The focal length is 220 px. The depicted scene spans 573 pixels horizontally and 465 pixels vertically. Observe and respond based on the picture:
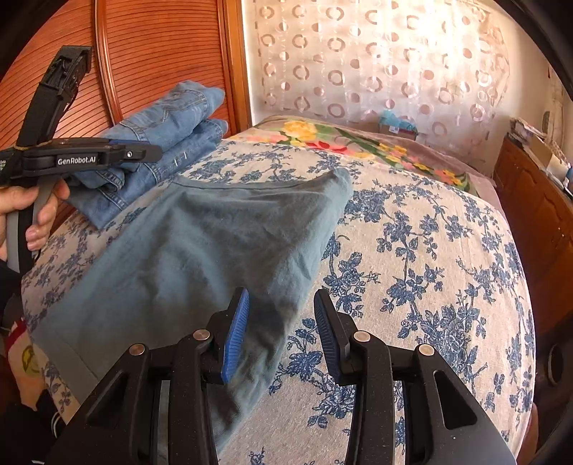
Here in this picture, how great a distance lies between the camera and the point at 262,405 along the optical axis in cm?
10.6

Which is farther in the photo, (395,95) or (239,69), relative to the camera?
(239,69)

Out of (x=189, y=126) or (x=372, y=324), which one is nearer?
(x=372, y=324)

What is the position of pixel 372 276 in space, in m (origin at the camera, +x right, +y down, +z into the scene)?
(0.075, 0.032, 0.168)

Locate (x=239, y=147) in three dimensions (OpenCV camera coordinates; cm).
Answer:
(-7.2, -15.9, 36.4)

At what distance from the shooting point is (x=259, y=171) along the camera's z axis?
29.4 cm

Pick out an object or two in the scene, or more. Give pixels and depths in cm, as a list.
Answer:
- blue-flowered bedspread (430, 250): 18.0 cm

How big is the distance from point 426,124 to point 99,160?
6.737ft

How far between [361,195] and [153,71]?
97.1 cm

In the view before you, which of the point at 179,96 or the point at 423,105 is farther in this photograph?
the point at 423,105

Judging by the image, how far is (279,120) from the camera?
1.221m

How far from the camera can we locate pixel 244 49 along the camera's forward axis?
1541 millimetres

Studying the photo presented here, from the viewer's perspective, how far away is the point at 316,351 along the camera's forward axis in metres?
0.131

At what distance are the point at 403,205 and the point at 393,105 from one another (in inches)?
70.59

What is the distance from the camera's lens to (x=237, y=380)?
0.333 ft

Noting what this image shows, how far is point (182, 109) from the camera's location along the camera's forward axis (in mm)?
270

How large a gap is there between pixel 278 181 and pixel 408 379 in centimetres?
25.1

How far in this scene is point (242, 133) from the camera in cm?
110.0
